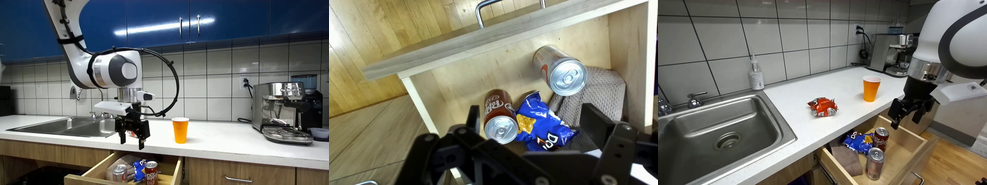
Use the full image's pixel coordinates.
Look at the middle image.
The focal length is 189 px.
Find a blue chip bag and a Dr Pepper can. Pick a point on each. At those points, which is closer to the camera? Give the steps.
Blue chip bag: pixel (544, 123), depth ≈ 35.2 cm
Dr Pepper can: pixel (497, 108), depth ≈ 30.7 cm
Comparison: 30.7 < 35.2
Answer: Dr Pepper can
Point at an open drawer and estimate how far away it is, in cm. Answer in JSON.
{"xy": [472, 74], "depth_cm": 37.3}
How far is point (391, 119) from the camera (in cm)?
78.7
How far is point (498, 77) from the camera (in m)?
0.377
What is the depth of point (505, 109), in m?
0.303
